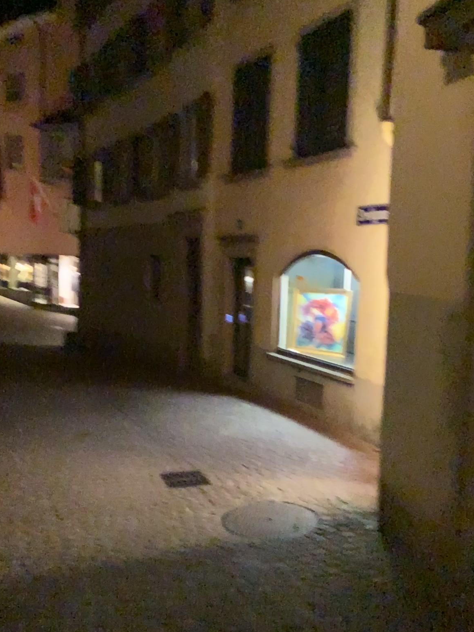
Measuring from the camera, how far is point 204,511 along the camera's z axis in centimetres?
484

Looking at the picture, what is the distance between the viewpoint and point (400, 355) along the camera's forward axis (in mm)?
4305

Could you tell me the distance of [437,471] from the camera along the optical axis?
3.86m

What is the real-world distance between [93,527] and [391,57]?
3842 mm

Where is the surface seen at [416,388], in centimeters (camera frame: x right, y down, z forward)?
(113, 46, 410)

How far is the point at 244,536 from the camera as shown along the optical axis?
440 cm

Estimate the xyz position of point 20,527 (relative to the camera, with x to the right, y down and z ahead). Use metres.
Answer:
(-1.47, 1.44, 4.41)

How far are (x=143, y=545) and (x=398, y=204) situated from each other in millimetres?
2796

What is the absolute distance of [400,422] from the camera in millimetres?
4289

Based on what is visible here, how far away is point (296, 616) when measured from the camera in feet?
10.9

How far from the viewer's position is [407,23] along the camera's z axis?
14.1ft

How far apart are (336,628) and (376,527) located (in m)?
1.40

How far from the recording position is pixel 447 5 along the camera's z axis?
3406 millimetres

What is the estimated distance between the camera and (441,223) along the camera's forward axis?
12.7 ft

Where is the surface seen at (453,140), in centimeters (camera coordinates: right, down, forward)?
(123, -100, 374)
